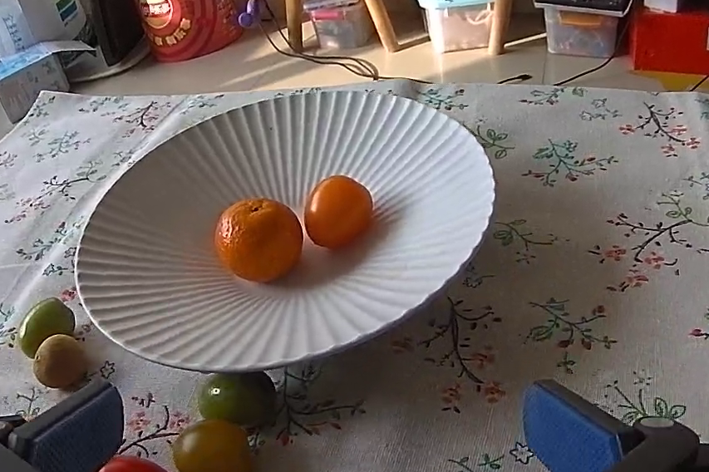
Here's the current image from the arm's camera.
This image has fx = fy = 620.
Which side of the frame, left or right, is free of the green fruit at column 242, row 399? right
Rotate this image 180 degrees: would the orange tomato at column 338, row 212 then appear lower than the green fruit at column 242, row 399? yes
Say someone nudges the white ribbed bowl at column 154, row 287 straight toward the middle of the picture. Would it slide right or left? right
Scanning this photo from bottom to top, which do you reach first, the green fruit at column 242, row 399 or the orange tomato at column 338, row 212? the green fruit
